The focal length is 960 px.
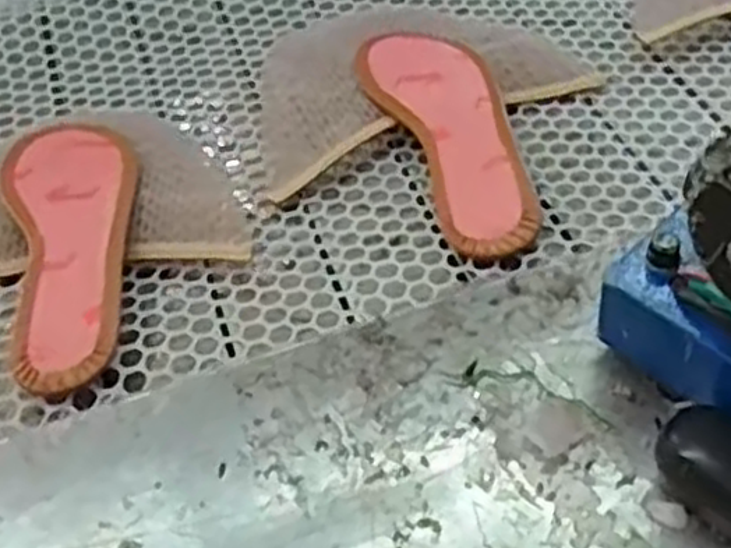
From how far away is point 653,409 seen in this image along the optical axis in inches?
16.47

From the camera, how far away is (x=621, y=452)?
407 millimetres

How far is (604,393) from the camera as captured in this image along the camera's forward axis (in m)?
0.431

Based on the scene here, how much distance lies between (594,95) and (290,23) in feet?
0.763

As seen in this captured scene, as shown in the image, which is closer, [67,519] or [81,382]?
[67,519]

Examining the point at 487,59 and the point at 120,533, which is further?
the point at 487,59

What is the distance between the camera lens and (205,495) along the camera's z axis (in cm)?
42.0

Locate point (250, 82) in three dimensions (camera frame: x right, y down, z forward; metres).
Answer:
(-0.078, -0.131, 0.663)

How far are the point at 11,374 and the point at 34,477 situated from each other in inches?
3.24

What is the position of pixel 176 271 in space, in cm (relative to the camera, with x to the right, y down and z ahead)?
(-10.5, -0.2, 54.3)

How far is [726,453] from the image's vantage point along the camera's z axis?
0.387 m

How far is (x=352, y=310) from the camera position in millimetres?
504

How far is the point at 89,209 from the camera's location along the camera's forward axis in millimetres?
564

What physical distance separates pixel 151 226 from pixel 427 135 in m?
0.170

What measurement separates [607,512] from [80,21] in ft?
1.751

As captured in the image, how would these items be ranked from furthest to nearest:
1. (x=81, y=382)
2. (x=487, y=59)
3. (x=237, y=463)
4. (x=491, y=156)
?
1. (x=487, y=59)
2. (x=491, y=156)
3. (x=81, y=382)
4. (x=237, y=463)

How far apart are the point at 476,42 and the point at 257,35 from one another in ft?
0.525

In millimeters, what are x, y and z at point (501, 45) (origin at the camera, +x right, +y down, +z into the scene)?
(93, -157, 656)

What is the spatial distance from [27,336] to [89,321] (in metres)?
0.033

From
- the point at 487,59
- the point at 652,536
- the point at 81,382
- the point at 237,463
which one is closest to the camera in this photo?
the point at 652,536

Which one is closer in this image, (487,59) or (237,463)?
(237,463)

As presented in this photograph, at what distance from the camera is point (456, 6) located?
700mm

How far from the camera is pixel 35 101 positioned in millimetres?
673
